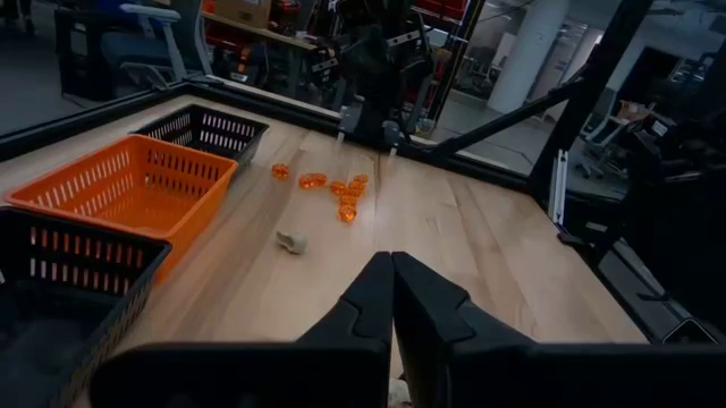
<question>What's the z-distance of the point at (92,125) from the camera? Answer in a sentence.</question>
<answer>From the viewpoint of this photo, the point at (92,125) is 481 millimeters away.</answer>
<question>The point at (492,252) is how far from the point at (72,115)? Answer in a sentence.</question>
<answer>The actual distance between the point at (72,115) and the point at (492,252) is close to 574 millimeters.</answer>
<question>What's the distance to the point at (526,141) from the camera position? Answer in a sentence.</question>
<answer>From where the picture was taken, the point at (526,141) is about 2156 millimeters away.</answer>
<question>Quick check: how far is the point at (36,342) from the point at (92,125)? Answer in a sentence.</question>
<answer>A string stretched from the point at (36,342) to the point at (92,125) would measure 357 millimeters.</answer>
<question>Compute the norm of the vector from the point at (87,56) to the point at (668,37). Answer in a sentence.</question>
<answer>The straight-line distance between the point at (87,56) and the point at (668,37) is 4524 millimeters.</answer>
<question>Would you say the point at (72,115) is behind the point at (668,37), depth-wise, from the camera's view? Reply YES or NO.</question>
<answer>NO</answer>
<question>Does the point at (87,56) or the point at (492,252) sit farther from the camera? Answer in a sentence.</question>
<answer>In this photo, of the point at (87,56) and the point at (492,252), the more distant one is the point at (87,56).</answer>
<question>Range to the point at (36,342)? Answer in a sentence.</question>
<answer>The camera's distance to the point at (36,342) comes out to 226 millimeters.</answer>
